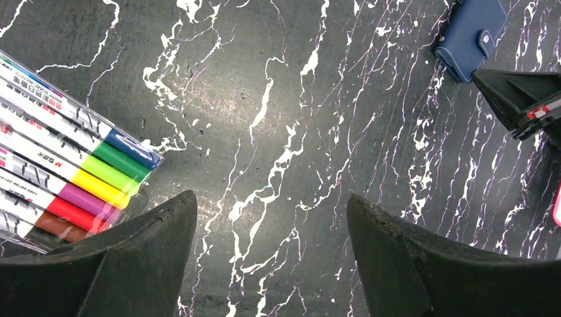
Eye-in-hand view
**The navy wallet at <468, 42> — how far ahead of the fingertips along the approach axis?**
0.257 meters

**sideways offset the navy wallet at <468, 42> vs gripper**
right 0.243 meters

